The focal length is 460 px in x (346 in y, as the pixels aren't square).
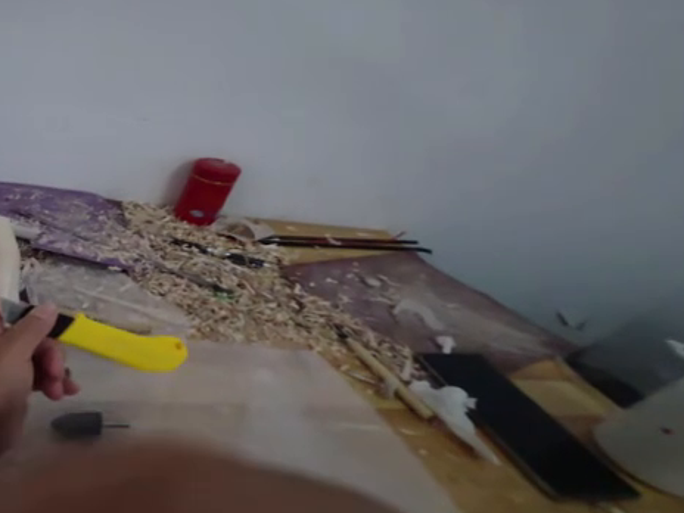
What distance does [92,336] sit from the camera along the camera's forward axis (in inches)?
11.56

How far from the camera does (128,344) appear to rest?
0.32 meters

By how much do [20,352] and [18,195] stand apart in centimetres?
42.3

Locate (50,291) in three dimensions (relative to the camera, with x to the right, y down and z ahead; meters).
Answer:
(-0.275, 0.058, 0.417)

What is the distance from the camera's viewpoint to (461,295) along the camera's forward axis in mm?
805

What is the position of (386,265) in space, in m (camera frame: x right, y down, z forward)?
(0.056, 0.016, 0.802)

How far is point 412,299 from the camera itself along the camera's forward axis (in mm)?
731

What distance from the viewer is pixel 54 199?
559 millimetres

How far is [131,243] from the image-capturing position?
1.778 feet

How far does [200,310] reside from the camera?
0.50 metres

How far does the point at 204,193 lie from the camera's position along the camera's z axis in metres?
0.65

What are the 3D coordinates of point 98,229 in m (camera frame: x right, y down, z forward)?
(-0.284, -0.037, 0.536)

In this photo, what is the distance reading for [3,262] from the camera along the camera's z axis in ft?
0.80
